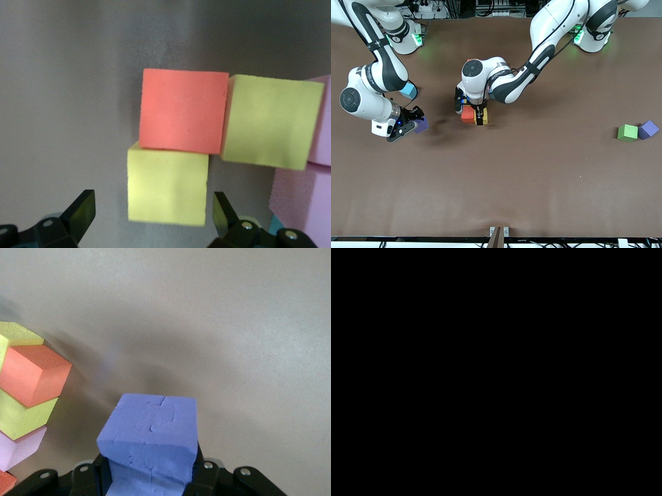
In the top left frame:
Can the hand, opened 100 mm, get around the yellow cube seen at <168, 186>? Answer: yep
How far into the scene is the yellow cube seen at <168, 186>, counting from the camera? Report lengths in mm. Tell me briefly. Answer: Depth: 156 mm.
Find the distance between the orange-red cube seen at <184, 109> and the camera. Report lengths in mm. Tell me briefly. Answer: Close to 146 mm.
